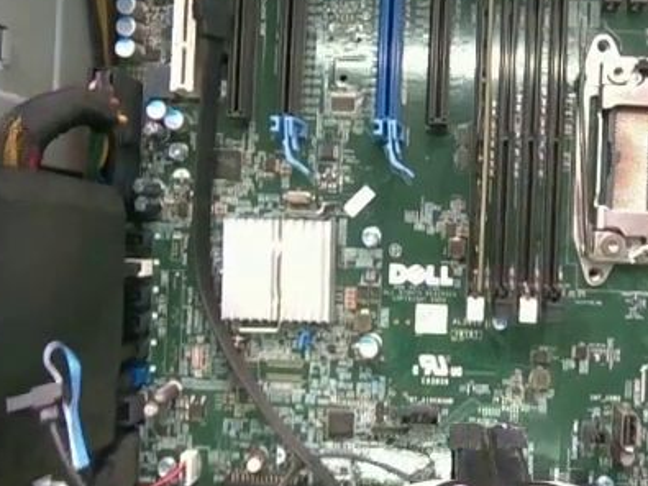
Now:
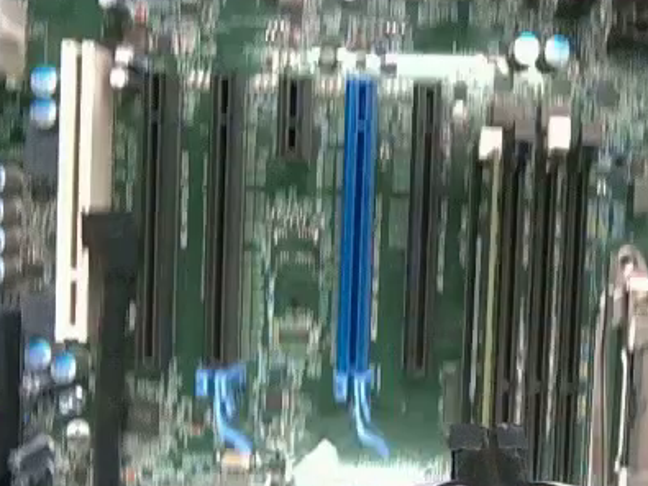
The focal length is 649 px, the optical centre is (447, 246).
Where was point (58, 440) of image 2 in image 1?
[167, 183]
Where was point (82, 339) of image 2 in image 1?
[189, 90]
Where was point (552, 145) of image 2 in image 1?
out of view
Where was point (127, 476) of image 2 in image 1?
[216, 210]
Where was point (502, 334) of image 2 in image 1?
[503, 99]
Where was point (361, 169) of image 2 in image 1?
out of view
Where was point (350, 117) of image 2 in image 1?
out of view
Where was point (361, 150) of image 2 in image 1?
out of view
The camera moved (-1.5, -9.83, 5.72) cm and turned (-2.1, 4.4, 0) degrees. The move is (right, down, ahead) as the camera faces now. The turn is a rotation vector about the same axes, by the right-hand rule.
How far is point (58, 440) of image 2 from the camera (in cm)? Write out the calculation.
In image 1: (167, 183)
Lens distortion: small
Without the rotation = (167, 183) rotated by (2.1, -4.4, 0) degrees = (104, 156)
Disparity in y = 156 - 440 = -284 px
Pixels from centre = 156 - 246 = -90 px
Depth = (focal length * move down - pixels from centre * move ahead) / disparity = (649 * (-9.83) - (-90) * 5.72) / (-284) = (-6379.67 - (-514.8)) / (-284) = -5864.87 / (-284) = 20.7 cm
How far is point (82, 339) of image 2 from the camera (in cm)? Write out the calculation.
In image 1: (189, 90)
Lens distortion: small
Without the rotation = (189, 90) rotated by (2.1, -4.4, 0) degrees = (126, 59)
Disparity in y = 59 - 339 = -280 px
Pixels from centre = 59 - 246 = -187 px
Depth = (focal length * move down - pixels from centre * move ahead) / disparity = (649 * (-9.83) - (-187) * 5.72) / (-280) = (-6379.67 - (-1069.64)) / (-280) = -5310.03 / (-280) = 19.0 cm
